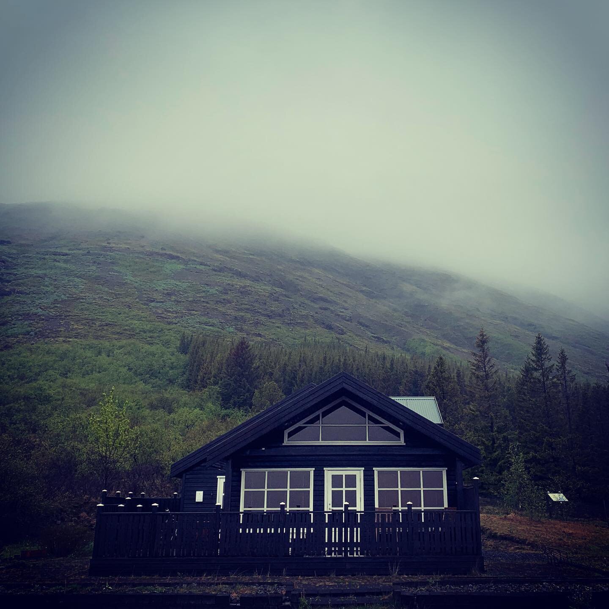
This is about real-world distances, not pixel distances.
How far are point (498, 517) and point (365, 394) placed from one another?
23682 mm

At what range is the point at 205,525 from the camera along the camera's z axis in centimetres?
1734

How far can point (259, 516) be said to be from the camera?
17.4m

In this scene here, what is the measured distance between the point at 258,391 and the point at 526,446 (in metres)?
32.7

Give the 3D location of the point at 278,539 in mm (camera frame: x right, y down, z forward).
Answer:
(-807, 7278, 17219)

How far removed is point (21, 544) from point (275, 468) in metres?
14.8

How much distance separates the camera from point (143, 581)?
16.1 meters

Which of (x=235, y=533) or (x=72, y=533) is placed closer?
(x=235, y=533)

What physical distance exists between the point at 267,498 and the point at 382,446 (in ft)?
15.0

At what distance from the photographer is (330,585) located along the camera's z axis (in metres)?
15.4

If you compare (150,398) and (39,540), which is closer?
(39,540)

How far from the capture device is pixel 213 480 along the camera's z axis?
26891mm

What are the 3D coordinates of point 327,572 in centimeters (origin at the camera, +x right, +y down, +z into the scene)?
(70, 825, 1706)

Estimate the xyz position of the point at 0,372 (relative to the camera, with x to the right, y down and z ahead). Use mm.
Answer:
(-37790, 8494, 69000)

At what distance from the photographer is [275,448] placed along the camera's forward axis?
65.6ft

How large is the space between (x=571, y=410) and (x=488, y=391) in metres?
23.0

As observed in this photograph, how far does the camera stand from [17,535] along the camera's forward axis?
1080 inches

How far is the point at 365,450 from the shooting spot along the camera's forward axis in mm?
20047

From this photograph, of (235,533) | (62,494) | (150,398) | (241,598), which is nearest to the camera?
(241,598)

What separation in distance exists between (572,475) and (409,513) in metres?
44.1

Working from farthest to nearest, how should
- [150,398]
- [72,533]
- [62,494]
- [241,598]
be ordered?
[150,398] → [62,494] → [72,533] → [241,598]

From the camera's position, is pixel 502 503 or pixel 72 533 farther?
pixel 502 503

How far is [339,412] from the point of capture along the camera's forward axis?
2048cm
